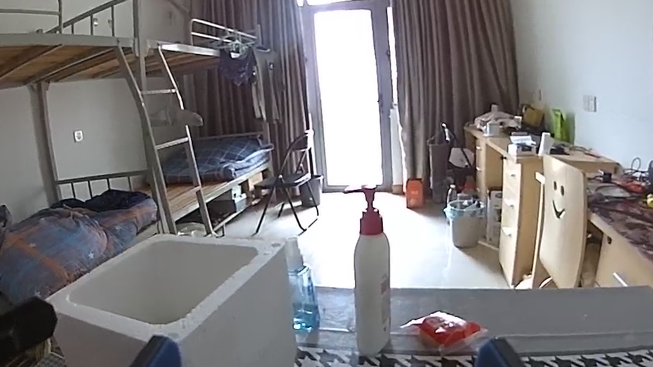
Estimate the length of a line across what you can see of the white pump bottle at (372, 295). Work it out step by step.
True size ≈ 19.3 cm
Endpoints: (372, 186), (372, 355)
Size in pixels = 355 − 186 = 169 px
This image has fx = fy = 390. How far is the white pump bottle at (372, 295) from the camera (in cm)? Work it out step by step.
Distance from the camera = focal length × true size / size in pixels = 390 × 19.3 / 169 = 44.5 cm
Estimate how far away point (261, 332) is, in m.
0.32
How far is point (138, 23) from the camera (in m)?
1.72
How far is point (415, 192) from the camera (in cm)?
339.0
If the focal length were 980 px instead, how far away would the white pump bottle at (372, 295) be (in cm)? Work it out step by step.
Distance from the camera = focal length × true size / size in pixels = 980 × 19.3 / 169 = 111.9 cm
